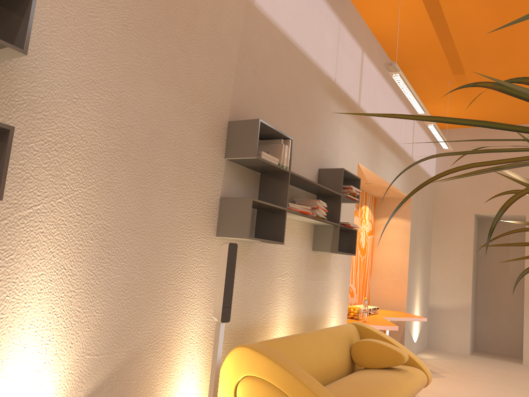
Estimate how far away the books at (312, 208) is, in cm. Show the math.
Opposite edges: (300, 205), (327, 210)
Actual size ~ 23.4 cm
Apparent size = sqrt((327 - 300)**2 + (210 - 205)**2) = 27 px
Focal length ~ 460 px
Distance from the camera = focal length * actual size / apparent size = 460 * 23.4 / 27 = 398.7 cm
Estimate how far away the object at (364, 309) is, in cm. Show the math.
Opposite edges: (366, 297), (362, 319)
Actual size ~ 26.5 cm
Apparent size = sqrt((366 - 362)**2 + (319 - 297)**2) = 22 px
Distance from the camera = focal length * actual size / apparent size = 460 * 26.5 / 22 = 554.1 cm
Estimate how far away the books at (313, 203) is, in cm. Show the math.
Opposite edges: (295, 202), (326, 203)
Actual size ~ 26.9 cm
Apparent size = sqrt((326 - 295)**2 + (203 - 202)**2) = 31 px
Distance from the camera = focal length * actual size / apparent size = 460 * 26.9 / 31 = 399.2 cm
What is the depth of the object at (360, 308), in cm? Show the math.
Opposite edges: (348, 307), (371, 308)
Actual size ~ 30.7 cm
Apparent size = sqrt((371 - 348)**2 + (308 - 307)**2) = 23 px
Distance from the camera = focal length * actual size / apparent size = 460 * 30.7 / 23 = 614.0 cm
